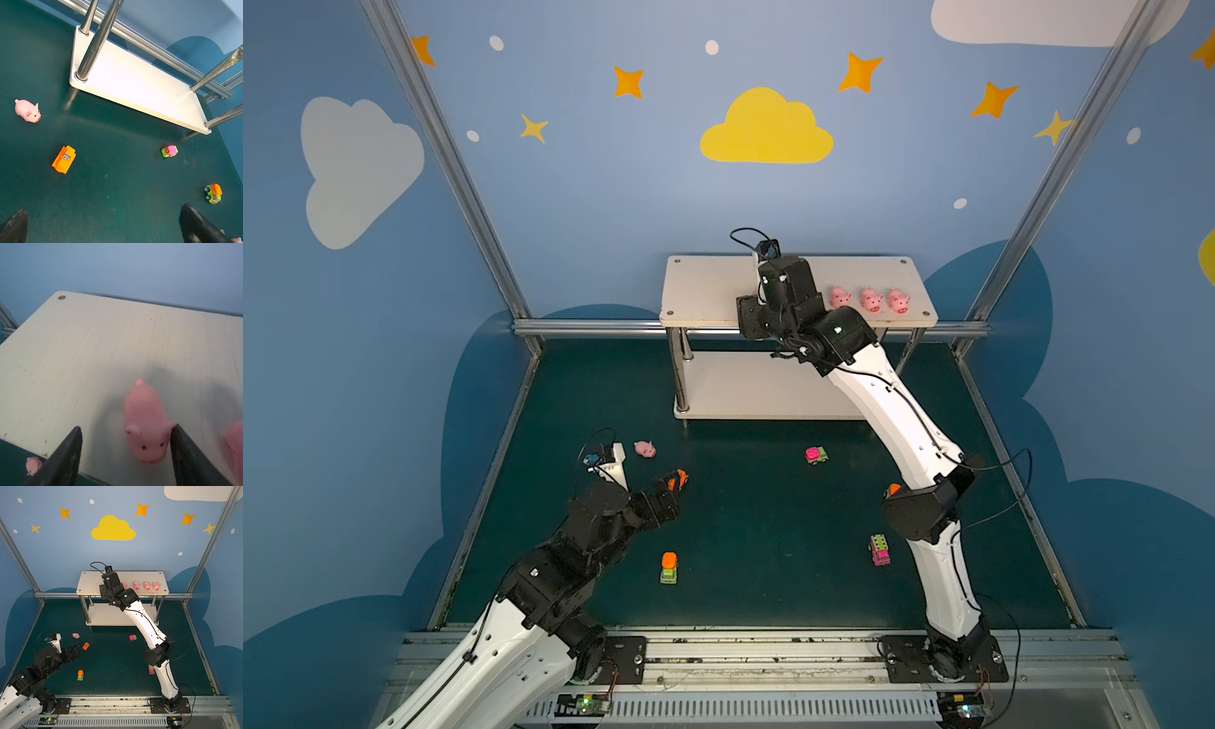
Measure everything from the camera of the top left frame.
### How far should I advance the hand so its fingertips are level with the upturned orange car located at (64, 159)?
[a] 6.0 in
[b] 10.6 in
a

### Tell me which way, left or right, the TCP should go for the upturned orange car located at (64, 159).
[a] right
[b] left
b

